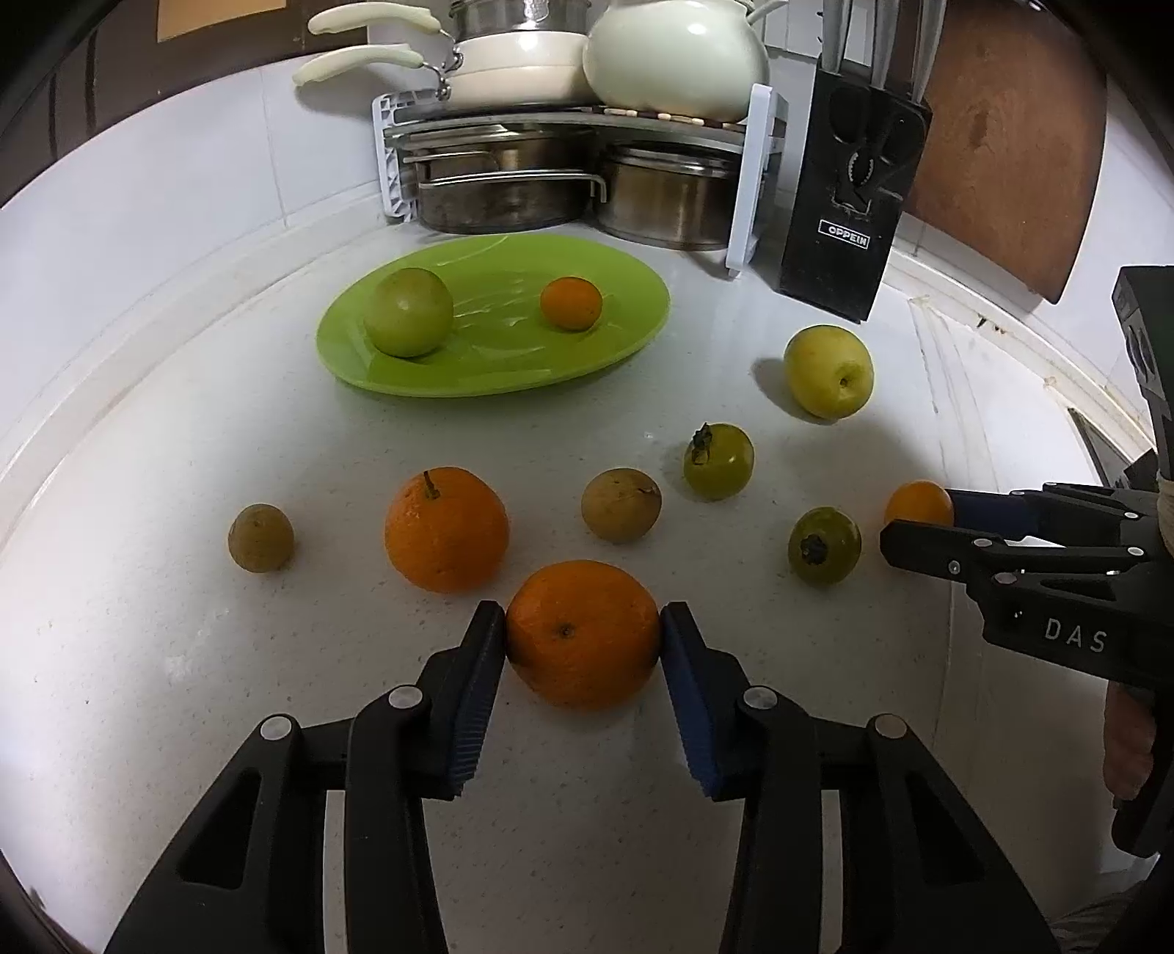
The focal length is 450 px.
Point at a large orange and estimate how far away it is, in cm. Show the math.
Location: (580, 624)
Opposite edges: (507, 634), (658, 634)
Size in pixels = 658 − 507 = 151 px
True size ≈ 3.8 cm
Depth = focal length × true size / size in pixels = 450 × 3.8 / 151 = 11.3 cm
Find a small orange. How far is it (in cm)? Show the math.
Location: (446, 528)
Opposite edges: (425, 589), (468, 471)
Size in pixels = √((468 − 425)² + (589 − 471)²) = 126 px
True size ≈ 3.9 cm
Depth = focal length × true size / size in pixels = 450 × 3.9 / 126 = 13.9 cm
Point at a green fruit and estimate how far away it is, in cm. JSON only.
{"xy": [409, 319], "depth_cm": 20.3}
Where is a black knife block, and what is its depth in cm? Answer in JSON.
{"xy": [829, 203], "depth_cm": 25.2}
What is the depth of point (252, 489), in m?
0.175
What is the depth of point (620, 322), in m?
0.242
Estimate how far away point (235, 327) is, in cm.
28.7
